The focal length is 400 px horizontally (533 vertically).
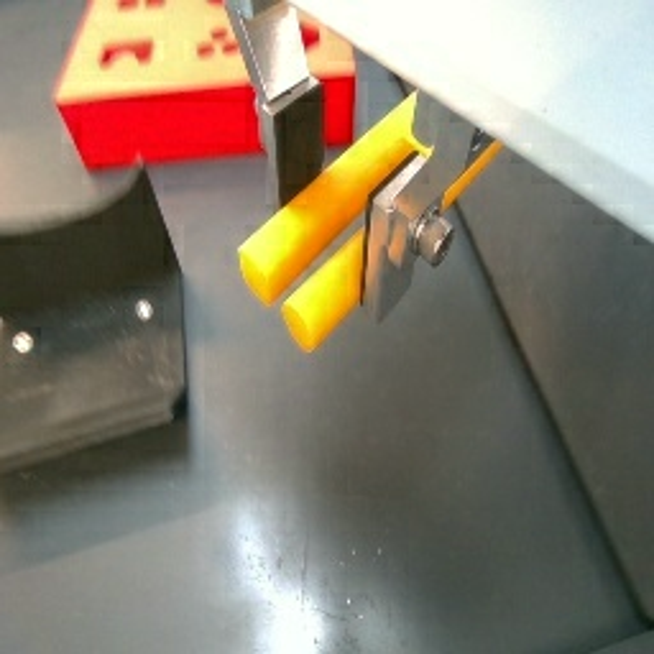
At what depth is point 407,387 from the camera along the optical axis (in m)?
0.244

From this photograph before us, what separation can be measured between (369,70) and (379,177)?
0.283m

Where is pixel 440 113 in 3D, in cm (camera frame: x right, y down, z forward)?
(2.9, -3.8, 9.4)

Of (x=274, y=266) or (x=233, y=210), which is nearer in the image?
(x=274, y=266)

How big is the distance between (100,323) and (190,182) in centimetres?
11.6

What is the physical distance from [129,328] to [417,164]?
21.9cm

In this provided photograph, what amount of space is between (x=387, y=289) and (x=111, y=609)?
18.3 centimetres

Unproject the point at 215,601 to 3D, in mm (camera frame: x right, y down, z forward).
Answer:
(-51, 102, 196)

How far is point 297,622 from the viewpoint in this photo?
7.55 inches

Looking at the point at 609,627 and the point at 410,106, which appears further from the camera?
the point at 609,627

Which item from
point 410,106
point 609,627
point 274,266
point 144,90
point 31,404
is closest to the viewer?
point 274,266

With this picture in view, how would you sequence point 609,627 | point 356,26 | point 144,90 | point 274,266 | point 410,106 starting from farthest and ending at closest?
1. point 144,90
2. point 609,627
3. point 410,106
4. point 274,266
5. point 356,26

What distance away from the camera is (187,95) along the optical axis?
30.2 centimetres

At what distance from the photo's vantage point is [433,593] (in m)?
0.195

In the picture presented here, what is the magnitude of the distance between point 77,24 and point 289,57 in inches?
18.07

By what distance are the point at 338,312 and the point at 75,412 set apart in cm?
18.9

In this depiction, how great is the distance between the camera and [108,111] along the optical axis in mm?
305

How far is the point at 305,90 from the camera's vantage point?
128 millimetres

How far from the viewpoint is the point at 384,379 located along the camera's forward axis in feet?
0.809

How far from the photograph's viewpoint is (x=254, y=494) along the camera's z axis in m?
0.219

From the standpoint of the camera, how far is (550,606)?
0.629 ft

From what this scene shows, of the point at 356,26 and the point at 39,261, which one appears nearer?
the point at 356,26

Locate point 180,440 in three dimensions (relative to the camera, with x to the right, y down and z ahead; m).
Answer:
(-0.081, 0.050, 0.233)
